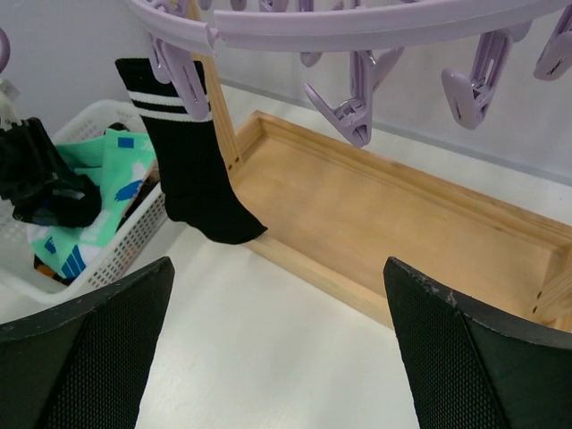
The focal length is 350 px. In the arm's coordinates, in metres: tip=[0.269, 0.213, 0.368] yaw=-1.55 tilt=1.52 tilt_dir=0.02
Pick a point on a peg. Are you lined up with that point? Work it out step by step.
Peg: pixel (180, 67)
Where the gripper would land if lowered vertically: (310, 404)
Gap right in the image ≈ -0.060 m
Gap up in the image ≈ 0.132 m
Image right, in the arm's axes = (cos(yaw), sin(yaw)) = (cos(-1.55), sin(-1.55)) = (0.021, -1.000)
Image up, in the arm's axes = (-sin(yaw), cos(yaw)) = (1.000, 0.021)
Move = gap right * image right + gap up * image up = -0.060 * (0.021, -1.000) + 0.132 * (1.000, 0.021) = (0.131, 0.063) m
Goal = tip + move = (0.269, 0.213) + (0.131, 0.063) = (0.400, 0.276) m
Distance to move = sqrt(0.131^2 + 0.063^2) = 0.145 m
Lined up (within 0.02 m)? 0.145 >= 0.02, so no
